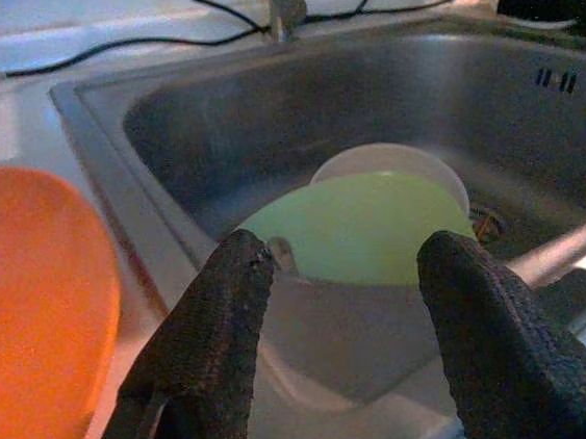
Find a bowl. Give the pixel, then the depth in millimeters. column 389, row 161, 477 mm
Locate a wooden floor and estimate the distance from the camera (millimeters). No wooden floor in this image
